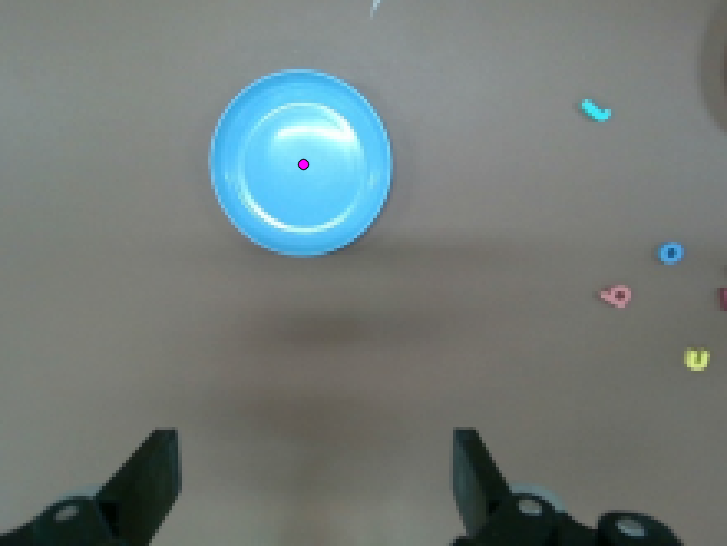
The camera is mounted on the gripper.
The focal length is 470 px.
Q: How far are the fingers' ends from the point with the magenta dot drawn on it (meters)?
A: 0.399 metres
